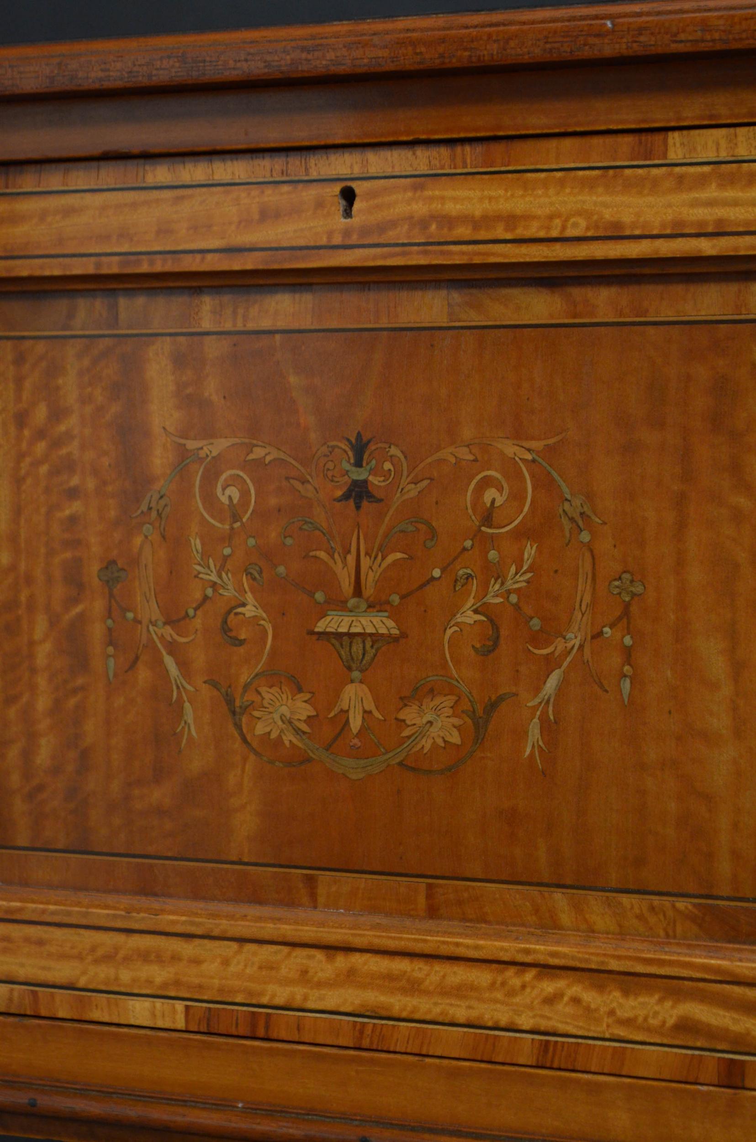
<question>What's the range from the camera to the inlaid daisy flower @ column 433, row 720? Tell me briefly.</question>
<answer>I'd estimate 75.1 cm.</answer>
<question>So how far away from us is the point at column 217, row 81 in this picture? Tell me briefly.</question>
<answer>It's about 72.8 cm away.</answer>
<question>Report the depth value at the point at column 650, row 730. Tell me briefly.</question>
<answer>Looks like 73.2 cm.</answer>
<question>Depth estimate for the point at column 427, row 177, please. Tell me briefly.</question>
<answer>Depth: 73.0 cm.</answer>
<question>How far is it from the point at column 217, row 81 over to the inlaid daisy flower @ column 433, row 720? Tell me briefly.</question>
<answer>Around 35.5 cm.</answer>
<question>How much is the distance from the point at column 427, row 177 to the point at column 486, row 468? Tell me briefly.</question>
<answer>The distance is about 15.5 cm.</answer>
